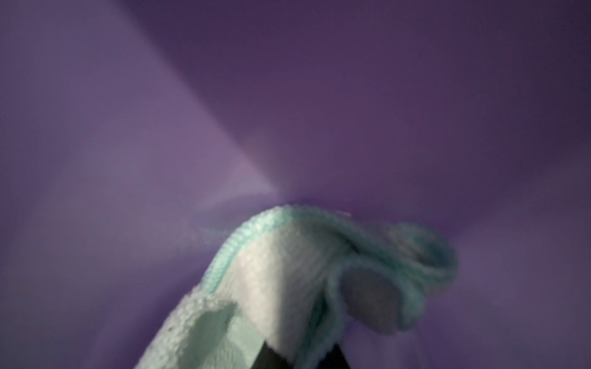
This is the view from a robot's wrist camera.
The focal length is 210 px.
What is the direct line distance between the surface at (333, 342) and the surface at (333, 322)? [cm]
approx. 0.5 cm
depth of the surface at (333, 342)
[cm]
approx. 6.2 cm
What is the distance between the camera and the surface at (333, 322)? [cm]
approx. 6.3 cm
What's the camera depth reading for the surface at (331, 349)? [cm]
approx. 6.2 cm
